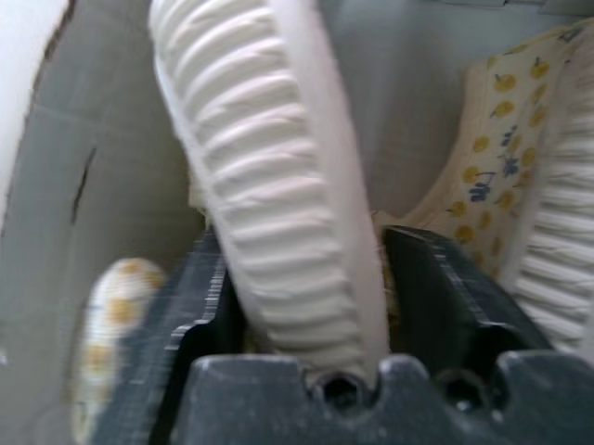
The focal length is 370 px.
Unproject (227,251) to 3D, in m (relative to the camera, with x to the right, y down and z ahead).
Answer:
(-0.011, 0.005, 0.063)

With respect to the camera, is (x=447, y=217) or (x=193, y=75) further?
(x=447, y=217)

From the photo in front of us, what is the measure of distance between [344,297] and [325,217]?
13mm

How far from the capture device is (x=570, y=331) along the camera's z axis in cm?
6.8

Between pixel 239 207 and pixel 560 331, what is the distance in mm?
64

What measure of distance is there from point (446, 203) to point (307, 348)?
7.9 centimetres

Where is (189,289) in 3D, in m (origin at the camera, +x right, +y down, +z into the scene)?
(-0.018, 0.012, 0.063)

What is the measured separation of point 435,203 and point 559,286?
0.056 meters

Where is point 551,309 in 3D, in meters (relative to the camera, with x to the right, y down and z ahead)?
(0.049, 0.017, 0.070)

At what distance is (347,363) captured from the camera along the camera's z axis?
6.2cm

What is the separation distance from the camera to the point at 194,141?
6.3cm

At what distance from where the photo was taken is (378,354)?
2.47 inches

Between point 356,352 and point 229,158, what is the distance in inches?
1.53

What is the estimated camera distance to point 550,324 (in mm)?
70

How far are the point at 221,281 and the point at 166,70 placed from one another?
0.126 feet

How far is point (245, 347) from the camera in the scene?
0.223 feet

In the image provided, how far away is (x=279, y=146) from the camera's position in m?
0.058

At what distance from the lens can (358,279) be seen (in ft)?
0.197

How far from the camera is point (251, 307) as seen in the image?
0.209 ft

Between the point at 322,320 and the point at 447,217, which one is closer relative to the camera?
the point at 322,320
